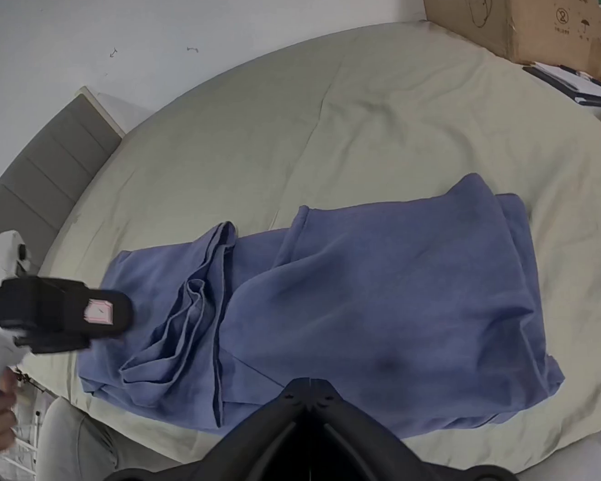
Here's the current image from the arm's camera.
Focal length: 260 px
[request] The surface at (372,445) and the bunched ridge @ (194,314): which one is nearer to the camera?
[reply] the surface at (372,445)
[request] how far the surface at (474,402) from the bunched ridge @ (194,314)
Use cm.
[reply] around 20.3 cm
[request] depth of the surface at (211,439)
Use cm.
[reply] around 15.0 cm
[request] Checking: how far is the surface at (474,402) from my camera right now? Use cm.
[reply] around 9.5 cm
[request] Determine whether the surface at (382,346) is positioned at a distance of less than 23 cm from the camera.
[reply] yes
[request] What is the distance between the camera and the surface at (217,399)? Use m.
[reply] around 0.155 m
